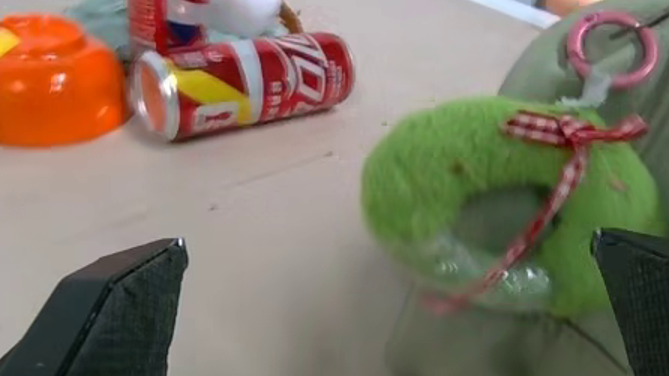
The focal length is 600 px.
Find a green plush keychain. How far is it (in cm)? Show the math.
Pixel: (546, 162)
Edges: (361, 186), (664, 222)
Size in the image = √((664 - 361)² + (222 - 186)²) = 305 px
Real size ≈ 8.1 cm
Distance = focal length × real size / size in the image = 600 × 8.1 / 305 = 15.9 cm
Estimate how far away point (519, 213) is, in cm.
16.0
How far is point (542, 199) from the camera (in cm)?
15.8
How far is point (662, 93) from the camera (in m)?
0.159
